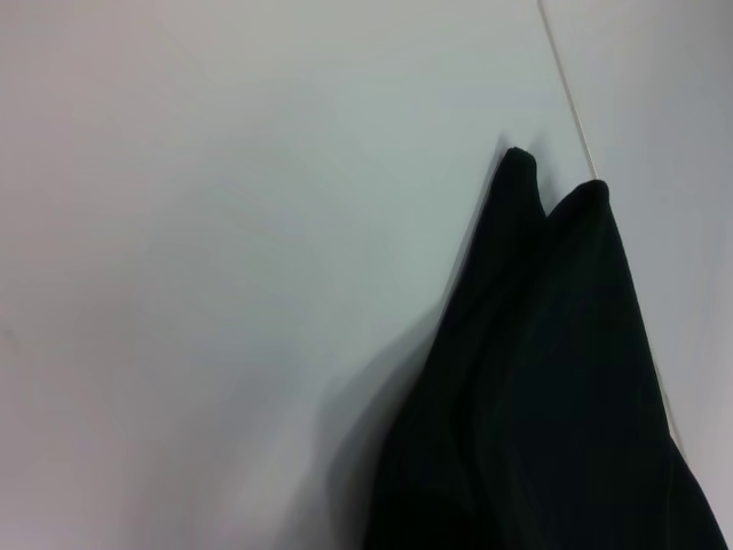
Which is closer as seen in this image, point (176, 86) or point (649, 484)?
point (176, 86)

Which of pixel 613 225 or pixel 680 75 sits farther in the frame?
pixel 680 75

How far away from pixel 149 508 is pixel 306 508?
0.150 ft

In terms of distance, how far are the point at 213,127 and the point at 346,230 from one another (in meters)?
0.049

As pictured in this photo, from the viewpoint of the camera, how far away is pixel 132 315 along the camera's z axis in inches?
5.15

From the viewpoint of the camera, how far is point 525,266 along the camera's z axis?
0.797ft

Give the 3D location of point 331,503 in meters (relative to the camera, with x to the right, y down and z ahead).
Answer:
(-0.007, 0.056, 0.175)

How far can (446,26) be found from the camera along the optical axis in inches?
9.05

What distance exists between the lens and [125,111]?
0.131 metres

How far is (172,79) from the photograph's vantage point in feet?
0.460

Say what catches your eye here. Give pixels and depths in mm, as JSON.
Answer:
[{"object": "black shirt", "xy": [550, 391], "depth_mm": 251}]

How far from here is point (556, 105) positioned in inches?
12.04

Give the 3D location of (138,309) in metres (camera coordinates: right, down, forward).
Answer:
(-0.041, 0.006, 0.132)

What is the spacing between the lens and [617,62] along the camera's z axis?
15.07 inches

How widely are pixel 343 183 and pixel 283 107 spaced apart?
0.089 feet

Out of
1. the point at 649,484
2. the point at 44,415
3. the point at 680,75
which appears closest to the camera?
the point at 44,415

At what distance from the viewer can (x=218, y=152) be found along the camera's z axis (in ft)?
0.489

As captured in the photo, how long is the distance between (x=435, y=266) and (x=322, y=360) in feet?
0.200
